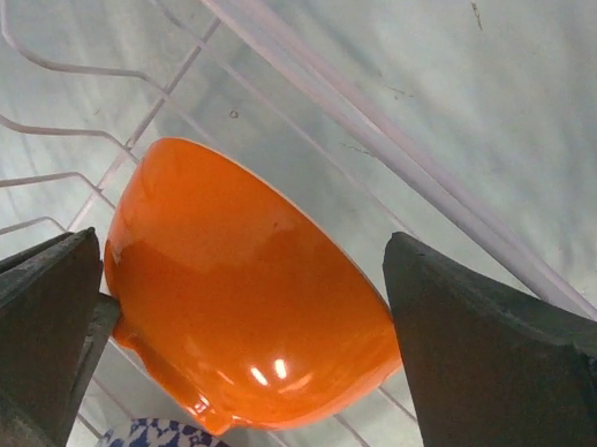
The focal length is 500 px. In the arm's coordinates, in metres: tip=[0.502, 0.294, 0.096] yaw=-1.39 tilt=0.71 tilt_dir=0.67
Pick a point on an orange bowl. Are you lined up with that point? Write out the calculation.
Orange bowl: pixel (249, 293)
Spot straight below the gripper: (240, 245)
Gap right in the image ≈ 0.006 m
Gap up in the image ≈ -0.010 m
Image right, in the arm's axes = (cos(yaw), sin(yaw)) = (cos(-1.39), sin(-1.39)) = (0.180, -0.984)
Image up, in the arm's axes = (-sin(yaw), cos(yaw)) = (0.984, 0.180)
Move = gap right * image right + gap up * image up = 0.006 * (0.180, -0.984) + (-0.010) * (0.984, 0.180) = (-0.009, -0.008) m
Goal = tip + move = (0.502, 0.294) + (-0.009, -0.008) = (0.493, 0.286) m
Length of the move = sqrt((-0.009)^2 + (-0.008)^2) = 0.012 m
Lined up (within 0.02 m)? 0.012 < 0.02, so yes
